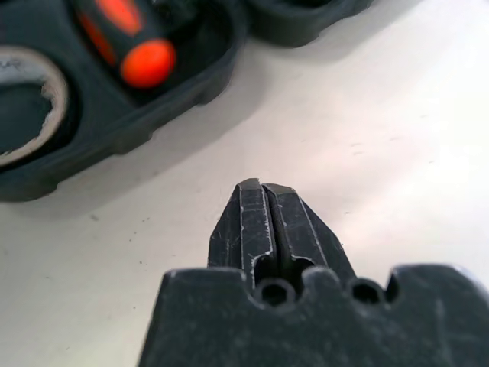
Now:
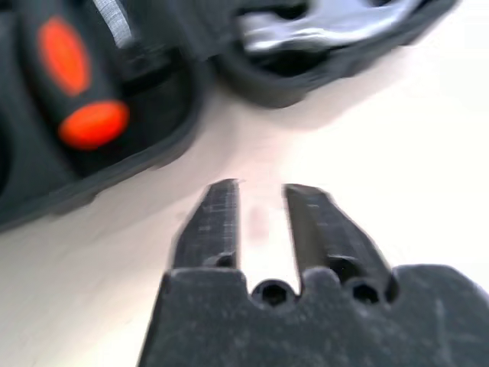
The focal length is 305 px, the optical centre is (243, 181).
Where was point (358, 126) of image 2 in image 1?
[273, 98]
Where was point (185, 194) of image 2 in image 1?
[98, 192]
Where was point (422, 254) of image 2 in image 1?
[355, 214]
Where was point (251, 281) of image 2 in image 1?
hidden
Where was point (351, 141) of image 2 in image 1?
[268, 113]
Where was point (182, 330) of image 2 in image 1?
on the gripper
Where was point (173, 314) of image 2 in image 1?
on the gripper
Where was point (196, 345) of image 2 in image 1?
on the gripper
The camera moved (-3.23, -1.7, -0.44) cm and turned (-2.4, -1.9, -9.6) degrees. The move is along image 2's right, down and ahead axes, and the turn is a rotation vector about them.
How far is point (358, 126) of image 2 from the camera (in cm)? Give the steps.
Match in image 1: (273, 98)
Lens distortion: small
Corrected for the turn = (273, 98) rotated by (2.4, 1.9, 9.6) degrees = (298, 91)
Parallax in x = 298 - 358 = -60 px
Pixels from centre = 298 - 243 = 55 px
Depth = (focal length * move right - pixels from centre * move ahead) / parallax = (305 * (-3.23) - 55 * (-0.44)) / (-60) = (-985.15 - (-24.2)) / (-60) = -960.95 / (-60) = 16.0 cm
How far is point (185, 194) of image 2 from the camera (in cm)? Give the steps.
Match in image 1: (98, 192)
Lens distortion: small
Corrected for the turn = (98, 192) rotated by (2.4, 1.9, 9.6) degrees = (111, 156)
Parallax in x = 111 - 185 = -74 px
Pixels from centre = 111 - 243 = -132 px
Depth = (focal length * move right - pixels from centre * move ahead) / parallax = (305 * (-3.23) - (-132) * (-0.44)) / (-74) = (-985.15 - 58.08) / (-74) = -1043.23 / (-74) = 14.1 cm
